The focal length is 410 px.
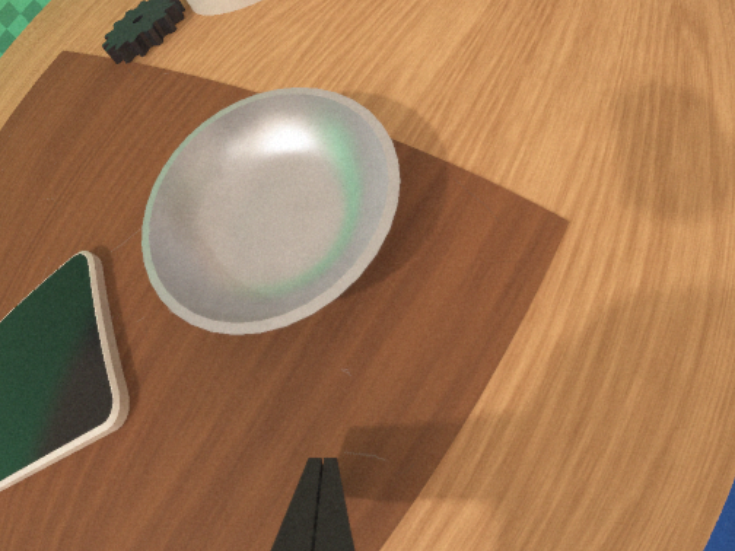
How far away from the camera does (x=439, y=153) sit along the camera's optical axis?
0.132 meters

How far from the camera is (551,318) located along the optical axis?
0.355ft

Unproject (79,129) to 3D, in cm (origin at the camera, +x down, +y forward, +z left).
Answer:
(-8.5, 17.9, 16.0)

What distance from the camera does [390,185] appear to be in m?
0.104

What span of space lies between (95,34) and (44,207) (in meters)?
0.168

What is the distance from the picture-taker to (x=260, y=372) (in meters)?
0.116

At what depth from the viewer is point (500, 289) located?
112mm

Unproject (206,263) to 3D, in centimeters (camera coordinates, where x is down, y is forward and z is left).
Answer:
(-0.4, 12.4, 5.2)

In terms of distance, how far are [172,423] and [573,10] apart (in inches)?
9.44

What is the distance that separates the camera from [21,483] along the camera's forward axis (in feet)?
0.384

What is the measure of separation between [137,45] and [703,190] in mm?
279

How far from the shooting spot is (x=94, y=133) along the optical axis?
17.4 cm

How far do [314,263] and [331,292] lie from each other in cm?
2.5

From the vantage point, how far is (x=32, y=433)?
4.50 inches
